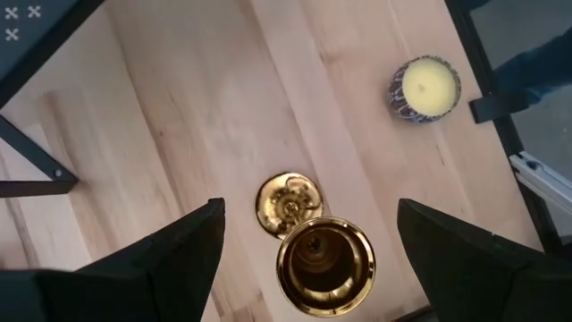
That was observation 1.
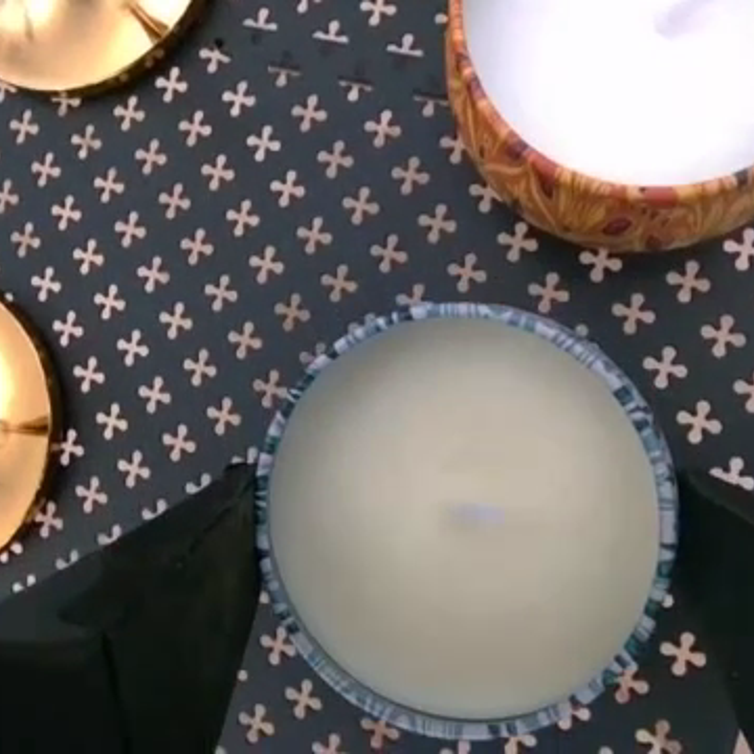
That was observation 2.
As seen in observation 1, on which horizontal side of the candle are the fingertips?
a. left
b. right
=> a. left
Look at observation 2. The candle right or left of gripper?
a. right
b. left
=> a. right
